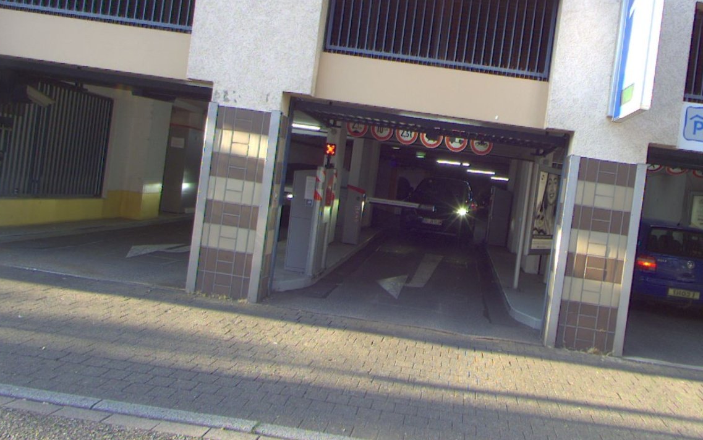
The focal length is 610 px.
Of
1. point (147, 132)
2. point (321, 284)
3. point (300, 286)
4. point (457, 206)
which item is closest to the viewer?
point (300, 286)

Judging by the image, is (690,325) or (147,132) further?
(147,132)

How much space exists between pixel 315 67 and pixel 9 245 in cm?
489

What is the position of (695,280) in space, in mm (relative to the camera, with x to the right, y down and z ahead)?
(5109, 878, 8534)

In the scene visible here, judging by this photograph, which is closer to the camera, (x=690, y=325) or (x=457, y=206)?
(x=690, y=325)

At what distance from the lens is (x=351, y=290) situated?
8.52 metres

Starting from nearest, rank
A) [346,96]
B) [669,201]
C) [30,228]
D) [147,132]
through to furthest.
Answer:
[346,96]
[30,228]
[147,132]
[669,201]

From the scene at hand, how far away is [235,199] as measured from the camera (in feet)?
22.7

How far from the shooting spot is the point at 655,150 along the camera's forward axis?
6.53 m

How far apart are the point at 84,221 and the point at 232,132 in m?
5.51

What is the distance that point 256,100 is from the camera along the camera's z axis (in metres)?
6.87

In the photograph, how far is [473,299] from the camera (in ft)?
29.1

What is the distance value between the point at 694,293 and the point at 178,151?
426 inches

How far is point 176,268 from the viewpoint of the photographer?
8.75 meters

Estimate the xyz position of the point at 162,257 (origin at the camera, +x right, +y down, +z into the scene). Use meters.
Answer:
(-2.71, 0.52, 9.32)

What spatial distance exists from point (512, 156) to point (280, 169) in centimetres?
890

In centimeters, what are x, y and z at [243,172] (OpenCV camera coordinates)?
(-116, -50, 687)

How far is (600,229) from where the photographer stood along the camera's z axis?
6253mm

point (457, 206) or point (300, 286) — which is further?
point (457, 206)

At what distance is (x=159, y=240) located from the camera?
435 inches

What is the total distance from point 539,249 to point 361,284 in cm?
284

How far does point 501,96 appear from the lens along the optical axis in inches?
257

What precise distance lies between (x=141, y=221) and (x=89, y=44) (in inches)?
216
